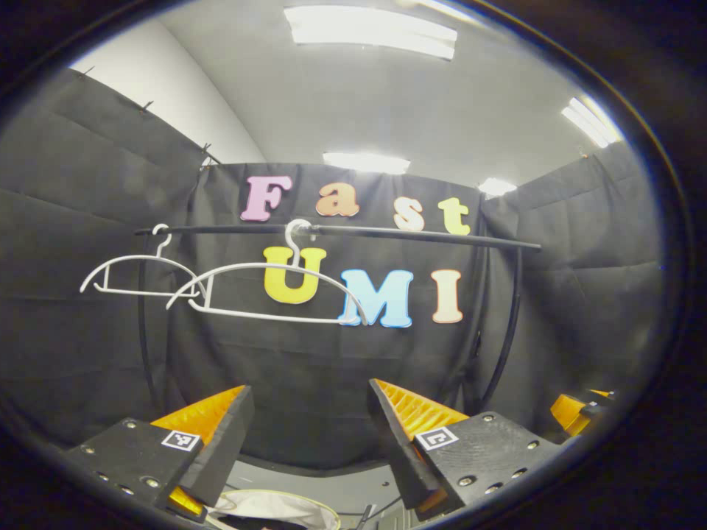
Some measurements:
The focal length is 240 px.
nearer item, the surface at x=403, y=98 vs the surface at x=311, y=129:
The surface at x=403, y=98.
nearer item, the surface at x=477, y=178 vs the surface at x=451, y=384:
The surface at x=451, y=384.
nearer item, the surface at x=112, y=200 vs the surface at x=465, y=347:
The surface at x=112, y=200.
